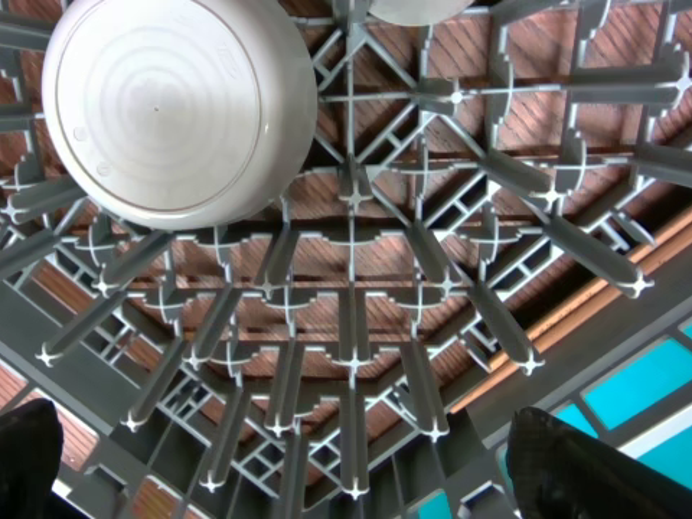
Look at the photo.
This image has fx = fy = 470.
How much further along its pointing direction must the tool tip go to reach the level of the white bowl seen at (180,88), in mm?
~113 mm
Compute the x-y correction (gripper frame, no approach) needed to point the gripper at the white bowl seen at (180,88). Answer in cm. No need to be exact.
4 cm to the left and 5 cm up
